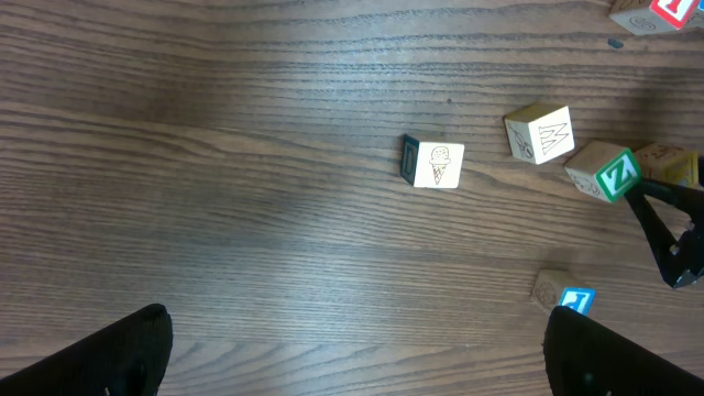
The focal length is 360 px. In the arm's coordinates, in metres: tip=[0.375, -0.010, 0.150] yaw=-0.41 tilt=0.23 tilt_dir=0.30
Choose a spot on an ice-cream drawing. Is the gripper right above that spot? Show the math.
Ice-cream drawing: at (437, 165)
Going straight down, the gripper lands at: (310, 179)
Gap right in the picture ≈ 0.078 m
Gap up in the picture ≈ 0.014 m
Picture right, in the arm's axes = (cos(yaw), sin(yaw)) = (cos(-0.41), sin(-0.41)) = (0.917, -0.399)
Picture up, in the arm's axes = (-sin(yaw), cos(yaw)) = (0.399, 0.917)
Move = gap right · picture right + gap up · picture up = 0.078 · (0.917, -0.399) + 0.014 · (0.399, 0.917) = (0.077, -0.018) m
New position = tip + move = (0.375, -0.010) + (0.077, -0.018) = (0.452, -0.028) m
Length of the move = √(0.077² + (-0.018)²) = 0.079 m
Lined up (within 0.02 m)? 0.079 ≥ 0.02, so no
